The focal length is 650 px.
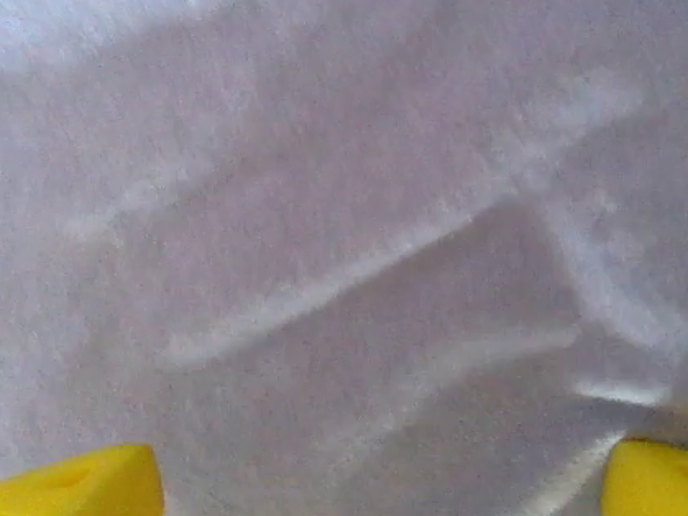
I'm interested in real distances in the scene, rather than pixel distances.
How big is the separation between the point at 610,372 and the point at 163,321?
0.222 feet

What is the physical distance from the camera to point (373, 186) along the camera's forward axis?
0.089 metres

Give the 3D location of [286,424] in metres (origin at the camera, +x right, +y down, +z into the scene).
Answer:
(-0.009, 0.026, 0.104)

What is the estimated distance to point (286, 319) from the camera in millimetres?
98

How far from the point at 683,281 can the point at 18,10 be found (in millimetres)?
101

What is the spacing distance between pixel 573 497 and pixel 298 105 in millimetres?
70

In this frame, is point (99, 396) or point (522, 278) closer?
point (522, 278)

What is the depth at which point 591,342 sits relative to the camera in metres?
0.088

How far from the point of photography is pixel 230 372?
0.104 m

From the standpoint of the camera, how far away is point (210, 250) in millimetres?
98

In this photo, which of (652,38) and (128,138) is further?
(128,138)

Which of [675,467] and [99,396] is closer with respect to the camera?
[675,467]

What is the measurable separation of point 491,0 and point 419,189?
0.026 meters

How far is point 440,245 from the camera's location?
89 millimetres

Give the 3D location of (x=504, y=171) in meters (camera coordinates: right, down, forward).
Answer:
(0.021, -0.011, 0.084)

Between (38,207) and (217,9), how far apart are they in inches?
1.72

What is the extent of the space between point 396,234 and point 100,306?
0.166 ft

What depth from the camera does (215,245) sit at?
0.098 metres

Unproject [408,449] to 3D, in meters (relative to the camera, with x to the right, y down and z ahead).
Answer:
(0.010, 0.029, 0.100)

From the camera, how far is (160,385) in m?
0.108

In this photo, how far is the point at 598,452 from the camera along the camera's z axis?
9.2 cm
